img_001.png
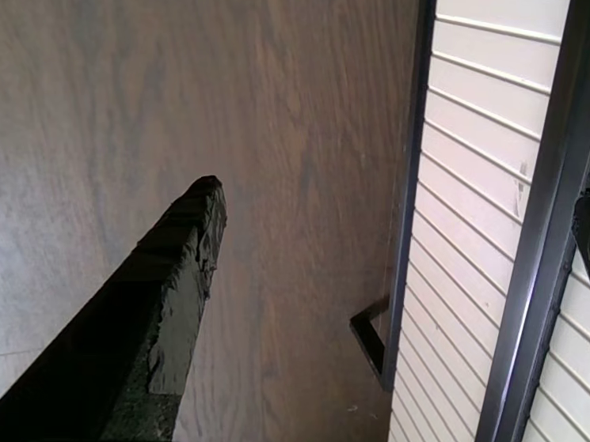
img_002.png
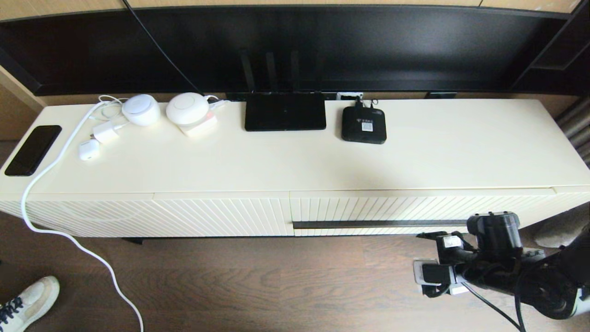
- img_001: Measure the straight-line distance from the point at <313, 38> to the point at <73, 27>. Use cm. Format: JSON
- {"value_cm": 17.5}
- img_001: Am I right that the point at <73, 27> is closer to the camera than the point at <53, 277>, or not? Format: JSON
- {"value": true}
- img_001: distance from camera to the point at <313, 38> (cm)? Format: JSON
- {"value_cm": 41.7}
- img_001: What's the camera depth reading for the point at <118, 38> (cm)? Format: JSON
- {"value_cm": 38.7}
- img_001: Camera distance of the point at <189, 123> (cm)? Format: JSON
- {"value_cm": 42.2}
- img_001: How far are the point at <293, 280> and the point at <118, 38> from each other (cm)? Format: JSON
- {"value_cm": 25.7}
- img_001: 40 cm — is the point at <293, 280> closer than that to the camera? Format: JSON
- {"value": false}
